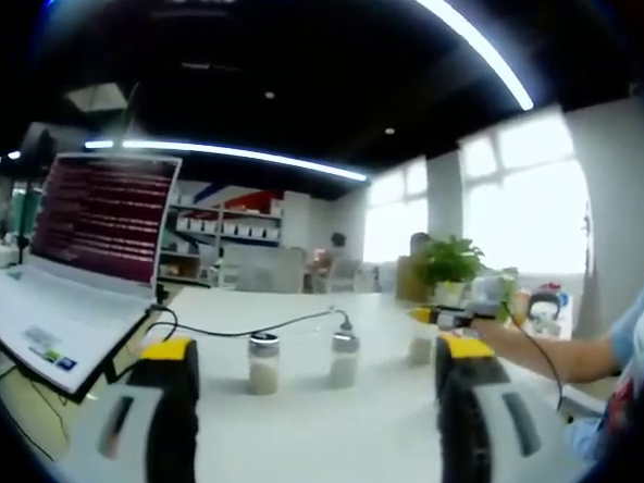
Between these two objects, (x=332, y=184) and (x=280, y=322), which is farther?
(x=332, y=184)

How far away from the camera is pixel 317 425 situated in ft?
0.712

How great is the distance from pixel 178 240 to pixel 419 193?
4855mm

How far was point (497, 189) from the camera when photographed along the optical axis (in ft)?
6.725

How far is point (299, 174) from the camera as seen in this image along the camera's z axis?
17.232 ft

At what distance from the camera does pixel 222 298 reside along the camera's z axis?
2.944 ft

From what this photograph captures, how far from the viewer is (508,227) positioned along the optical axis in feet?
6.265

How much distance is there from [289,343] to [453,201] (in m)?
2.933

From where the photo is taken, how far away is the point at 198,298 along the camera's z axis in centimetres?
81.5

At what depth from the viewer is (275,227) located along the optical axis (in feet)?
16.919

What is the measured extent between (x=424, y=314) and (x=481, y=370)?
0.360m

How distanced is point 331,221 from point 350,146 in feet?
8.869

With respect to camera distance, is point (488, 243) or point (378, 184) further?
point (378, 184)

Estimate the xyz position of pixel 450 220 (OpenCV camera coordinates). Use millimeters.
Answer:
(1720, -282, 2684)

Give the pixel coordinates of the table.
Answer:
[323,440]

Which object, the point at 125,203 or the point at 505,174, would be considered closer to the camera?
the point at 125,203

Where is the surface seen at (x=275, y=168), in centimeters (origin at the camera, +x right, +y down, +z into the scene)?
(-105.8, -168.7, 497.2)

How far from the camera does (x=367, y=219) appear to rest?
178.54 inches

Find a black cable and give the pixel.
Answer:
[258,331]

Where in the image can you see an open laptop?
(62, 276)
